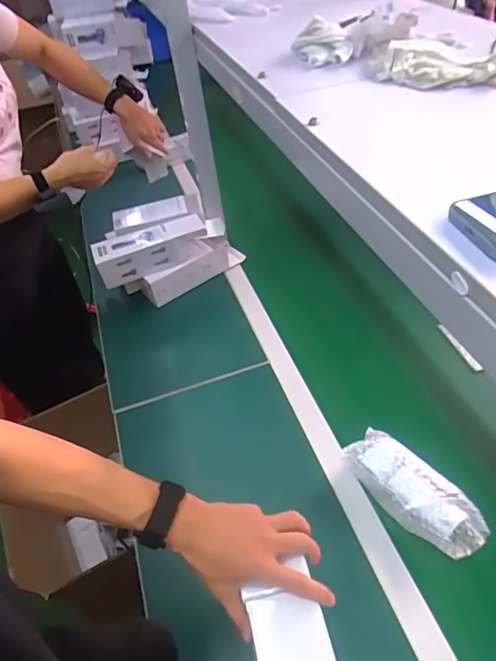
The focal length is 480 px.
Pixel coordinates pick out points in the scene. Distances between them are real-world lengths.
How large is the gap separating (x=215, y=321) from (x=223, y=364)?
0.385 ft

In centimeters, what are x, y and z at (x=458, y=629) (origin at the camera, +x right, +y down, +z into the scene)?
(30.7, 43.8, 70.2)

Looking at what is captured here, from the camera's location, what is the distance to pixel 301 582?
464 millimetres

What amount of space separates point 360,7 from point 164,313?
762 mm

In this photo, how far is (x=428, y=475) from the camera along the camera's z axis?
65.8cm

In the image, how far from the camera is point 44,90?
224.7 centimetres

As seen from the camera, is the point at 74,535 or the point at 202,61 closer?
the point at 202,61

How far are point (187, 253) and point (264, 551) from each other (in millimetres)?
690

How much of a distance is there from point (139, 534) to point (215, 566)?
7.9 centimetres

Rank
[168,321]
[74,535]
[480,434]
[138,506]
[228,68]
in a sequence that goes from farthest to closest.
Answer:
[74,535], [168,321], [480,434], [228,68], [138,506]

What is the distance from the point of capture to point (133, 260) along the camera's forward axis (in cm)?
96.1

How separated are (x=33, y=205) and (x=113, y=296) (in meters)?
0.25

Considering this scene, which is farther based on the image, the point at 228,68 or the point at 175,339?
the point at 175,339

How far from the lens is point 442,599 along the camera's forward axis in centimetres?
72.6

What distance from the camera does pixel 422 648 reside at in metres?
0.59

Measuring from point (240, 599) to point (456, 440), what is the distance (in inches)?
22.19

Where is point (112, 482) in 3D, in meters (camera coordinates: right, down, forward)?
(-0.129, 0.144, 0.456)

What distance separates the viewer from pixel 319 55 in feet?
2.18

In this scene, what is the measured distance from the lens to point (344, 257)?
3.581 ft

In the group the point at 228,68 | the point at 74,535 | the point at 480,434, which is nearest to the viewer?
the point at 228,68

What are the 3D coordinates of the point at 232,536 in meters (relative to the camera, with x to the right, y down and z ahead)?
(-0.016, 0.205, 0.477)

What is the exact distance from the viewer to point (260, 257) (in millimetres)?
1516

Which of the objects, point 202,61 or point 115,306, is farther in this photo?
point 115,306
